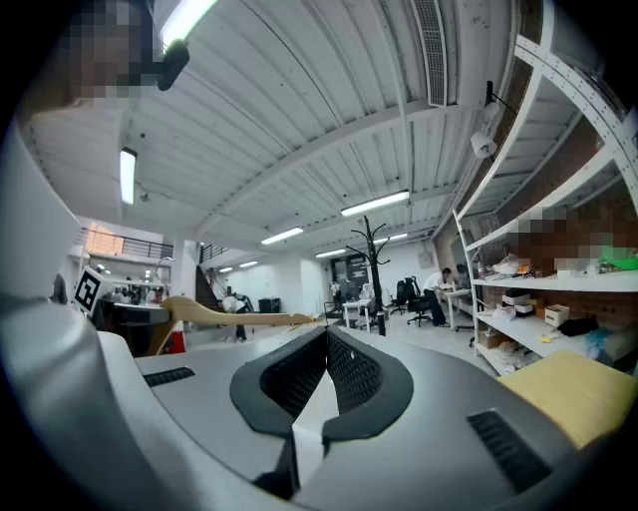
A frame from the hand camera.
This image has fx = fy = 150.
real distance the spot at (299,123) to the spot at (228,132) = 0.81 metres
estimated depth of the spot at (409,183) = 2.39 metres
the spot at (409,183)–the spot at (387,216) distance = 1.51 metres
